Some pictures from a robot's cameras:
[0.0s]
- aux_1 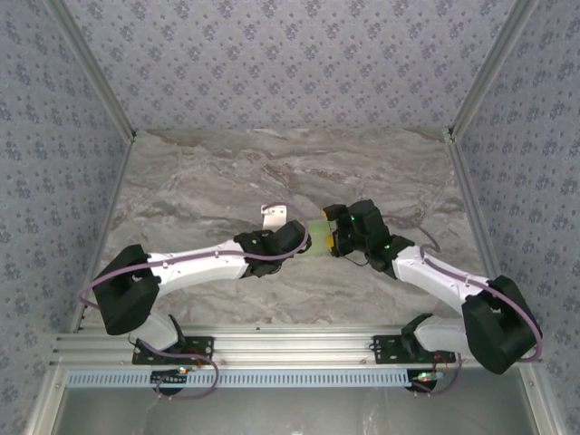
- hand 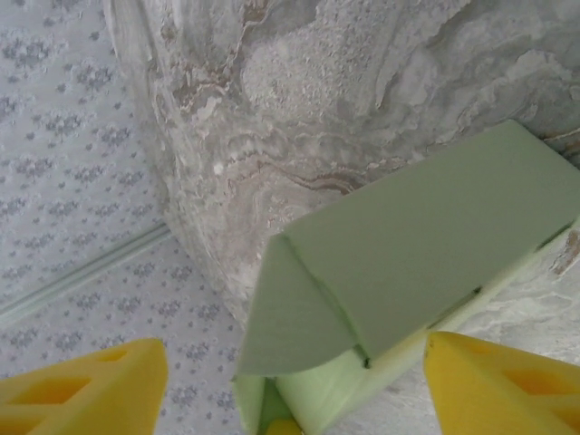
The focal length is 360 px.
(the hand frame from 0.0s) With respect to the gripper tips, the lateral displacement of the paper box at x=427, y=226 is 3.6 cm to the right.
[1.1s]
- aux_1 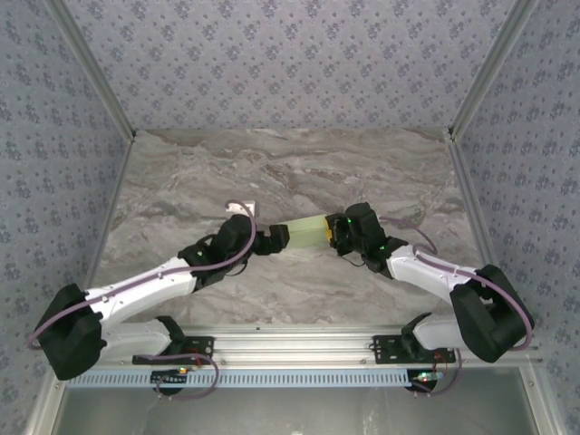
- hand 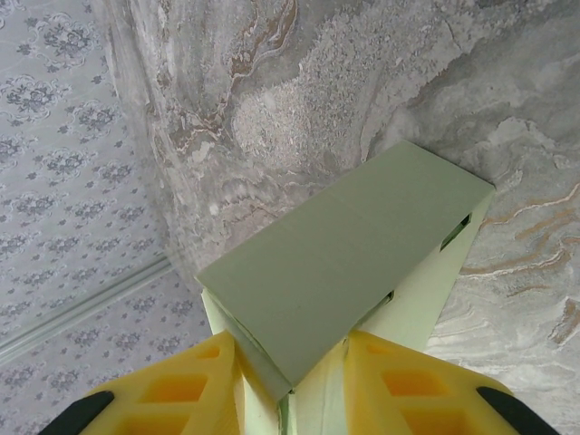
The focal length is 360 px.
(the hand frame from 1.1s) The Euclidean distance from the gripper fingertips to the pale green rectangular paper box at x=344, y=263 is 2.7 cm.
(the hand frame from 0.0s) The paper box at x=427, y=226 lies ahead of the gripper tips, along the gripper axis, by 1.7 cm.
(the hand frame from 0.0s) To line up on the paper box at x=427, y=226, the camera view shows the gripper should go up.
